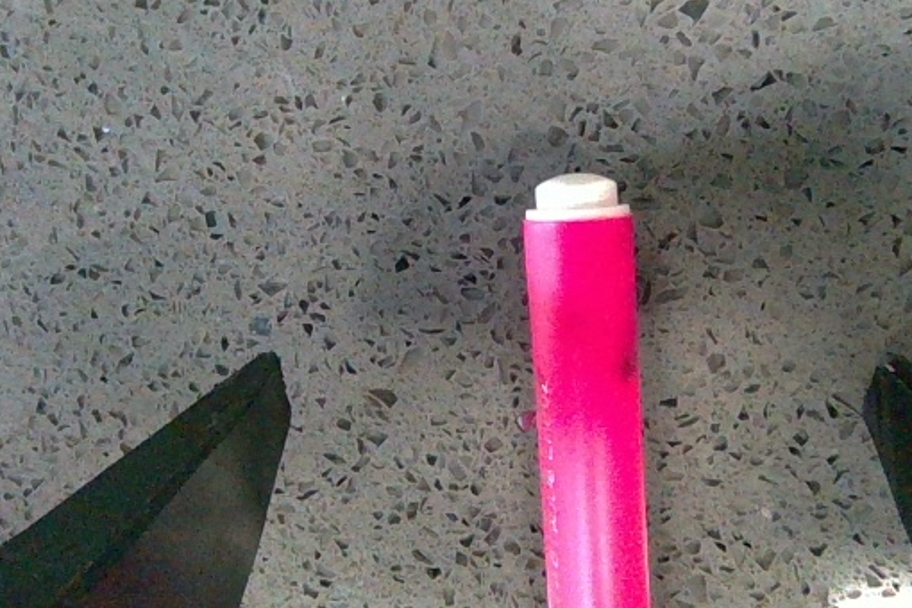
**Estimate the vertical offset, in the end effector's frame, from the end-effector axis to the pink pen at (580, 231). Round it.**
up by 2 cm

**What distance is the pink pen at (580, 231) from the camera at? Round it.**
9 cm

